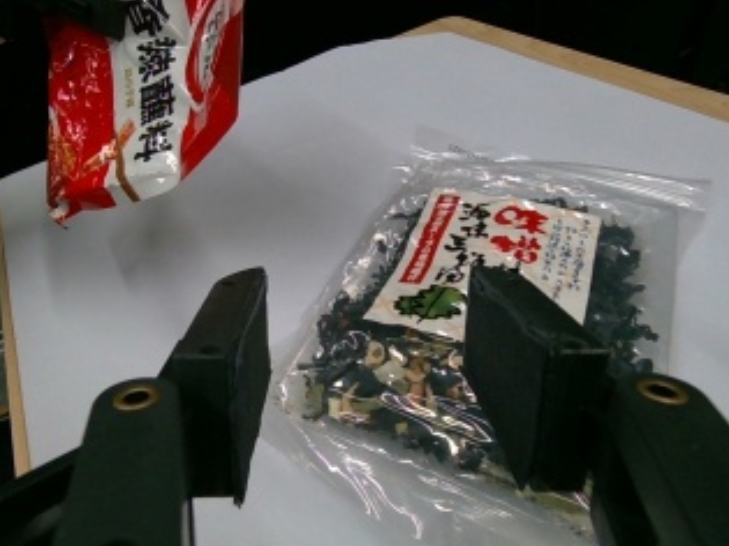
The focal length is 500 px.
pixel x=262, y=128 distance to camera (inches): 18.3
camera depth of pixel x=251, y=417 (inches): 3.2
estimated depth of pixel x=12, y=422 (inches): 10.7
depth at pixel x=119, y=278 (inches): 13.3
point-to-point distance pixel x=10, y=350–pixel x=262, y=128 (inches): 11.0
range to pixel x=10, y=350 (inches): 12.3
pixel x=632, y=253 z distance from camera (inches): 11.1
